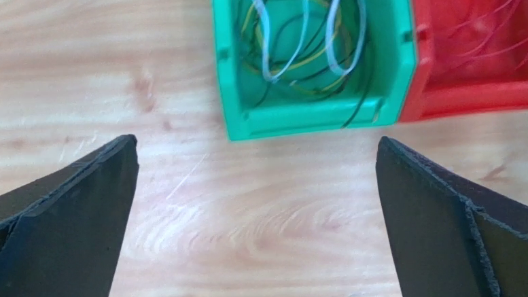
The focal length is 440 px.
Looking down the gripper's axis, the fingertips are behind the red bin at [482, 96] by 11.8cm.
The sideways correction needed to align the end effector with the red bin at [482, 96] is 15.7cm to the right.
